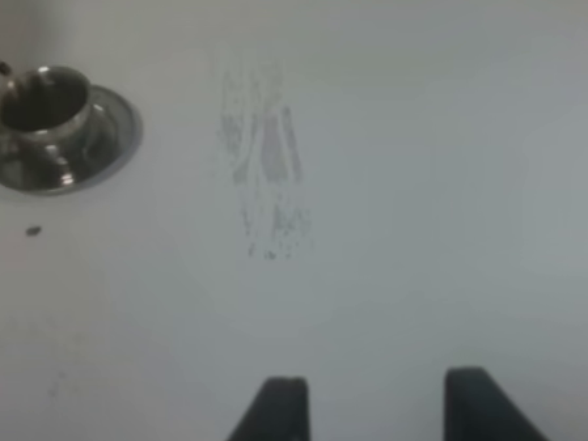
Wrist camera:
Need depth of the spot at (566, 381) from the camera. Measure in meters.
0.372 m
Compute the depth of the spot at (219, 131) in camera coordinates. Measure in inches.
19.7 in
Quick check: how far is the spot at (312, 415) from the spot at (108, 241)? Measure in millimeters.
158 mm
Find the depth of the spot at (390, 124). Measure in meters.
0.492 m
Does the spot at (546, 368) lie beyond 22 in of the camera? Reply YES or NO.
NO
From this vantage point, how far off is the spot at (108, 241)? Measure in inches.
17.7 in
